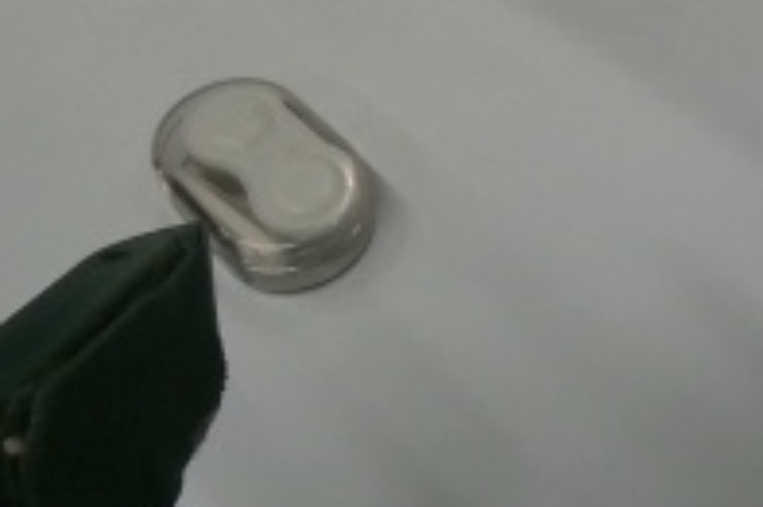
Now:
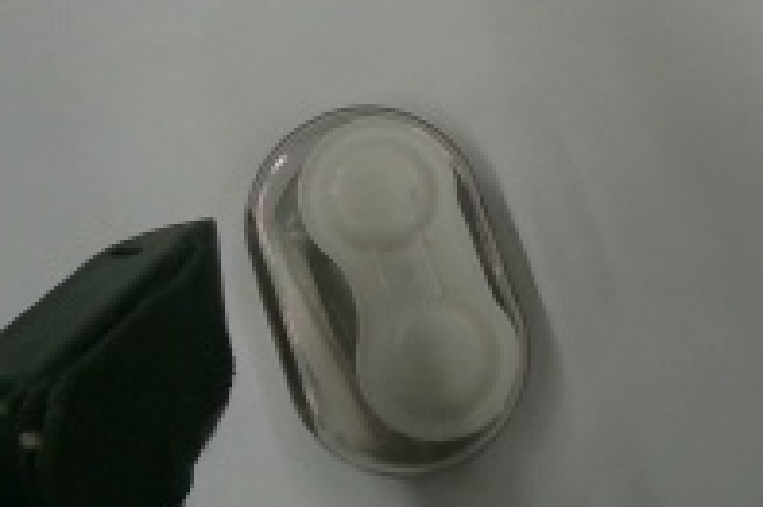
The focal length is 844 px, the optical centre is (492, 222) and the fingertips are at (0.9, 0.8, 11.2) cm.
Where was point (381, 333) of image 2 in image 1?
[260, 189]
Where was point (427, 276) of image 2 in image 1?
[277, 151]
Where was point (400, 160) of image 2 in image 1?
[246, 99]
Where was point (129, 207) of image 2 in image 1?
[96, 222]
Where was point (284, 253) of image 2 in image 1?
[189, 176]
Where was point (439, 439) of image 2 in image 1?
[317, 226]
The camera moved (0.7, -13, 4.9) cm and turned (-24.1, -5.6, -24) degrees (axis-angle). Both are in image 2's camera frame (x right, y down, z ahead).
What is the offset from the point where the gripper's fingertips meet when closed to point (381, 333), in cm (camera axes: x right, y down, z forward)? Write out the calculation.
In image 1: (260, 189)
Lens distortion: small
Without the rotation = (260, 189) rotated by (24.1, 5.6, 24) degrees = (437, -270)
Shift in y = -270 − 333 = -603 px
Pixels from centre = -270 − 222 = -492 px
Depth = (focal length × move down − pixels from centre × move ahead) ÷ shift = (844 × (-13) − (-492) × 4.9) ÷ (-603) = (-10972 − (-2410.8)) ÷ (-603) = -8561.2 ÷ (-603) = 14.2 cm
Right of the camera = (x − centre x) × depth ÷ focal length = (381 − 492) × 14.2 ÷ 844 = -1.9 cm
Down from the camera = (y − centre y) × depth ÷ focal length = (333 − 222) × 14.2 ÷ 844 = 1.9 cm
Offset = (right, down, depth) − fingertips = (-1.9, 1.9, 14.2) − (0.9, 0.8, 11.2) = (-2.8, 1.1, 3.0) cm
Is that point where the fingertips would close? no
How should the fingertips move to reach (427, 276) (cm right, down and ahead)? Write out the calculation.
In image 1: (277, 151)
Lens distortion: small
Without the rotation = (277, 151) rotated by (24.1, 5.6, 24) degrees = (470, -309)
Shift in y = -309 − 276 = -585 px
Pixels from centre = -309 − 222 = -531 px
Depth = (focal length × move down − pixels from centre × move ahead) ÷ shift = (844 × (-13) − (-531) × 4.9) ÷ (-585) = (-10972 − (-2601.9)) ÷ (-585) = -8370.1 ÷ (-585) = 14.3 cm
Right of the camera = (x − centre x) × depth ÷ focal length = (427 − 492) × 14.3 ÷ 844 = -1.1 cm
Down from the camera = (y − centre y) × depth ÷ focal length = (276 − 222) × 14.3 ÷ 844 = 0.9 cm
Offset = (right, down, depth) − fingertips = (-1.1, 0.9, 14.3) − (0.9, 0.8, 11.2) = (-2.0, 0.1, 3.1) cm
Is that point where the fingertips would close? no
